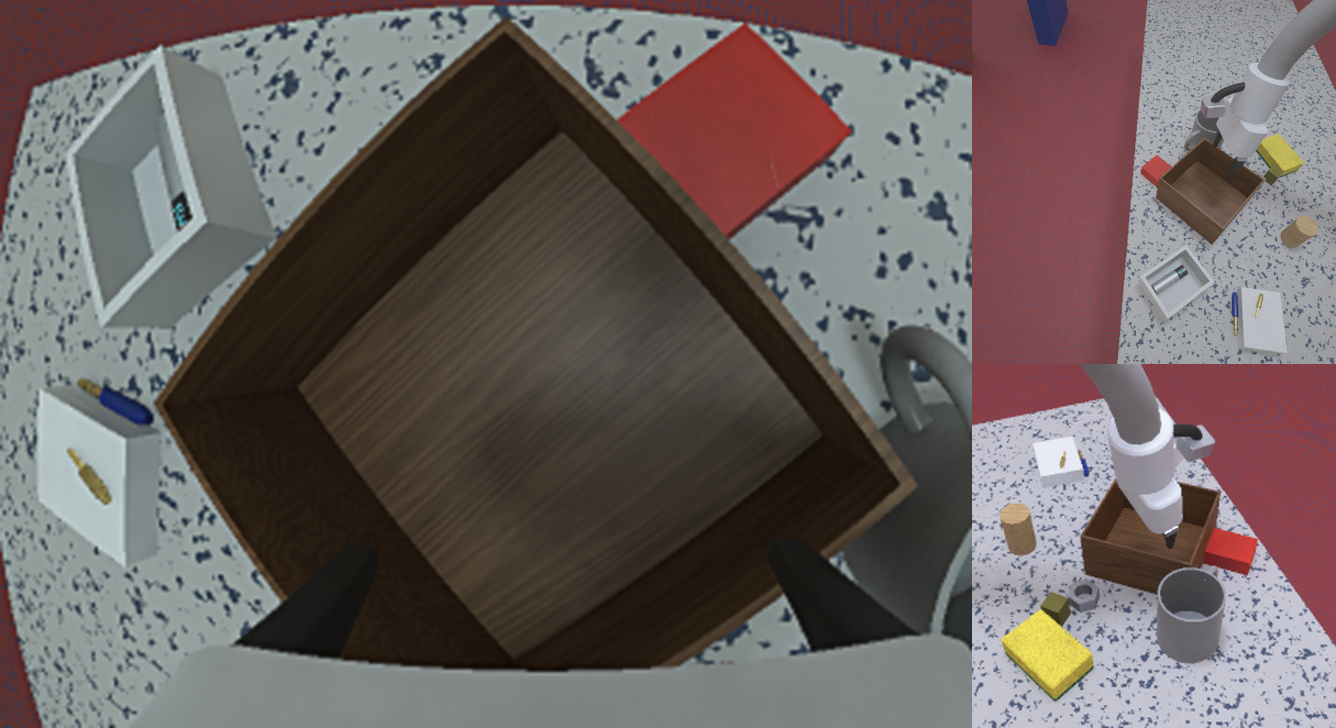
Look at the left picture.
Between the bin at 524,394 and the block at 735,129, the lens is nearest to the block.
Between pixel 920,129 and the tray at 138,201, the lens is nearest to pixel 920,129.
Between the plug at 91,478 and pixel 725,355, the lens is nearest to pixel 725,355.
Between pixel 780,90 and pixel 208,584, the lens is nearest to pixel 780,90.
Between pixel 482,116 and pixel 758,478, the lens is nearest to pixel 482,116.
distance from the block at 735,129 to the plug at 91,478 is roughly 33.0 centimeters
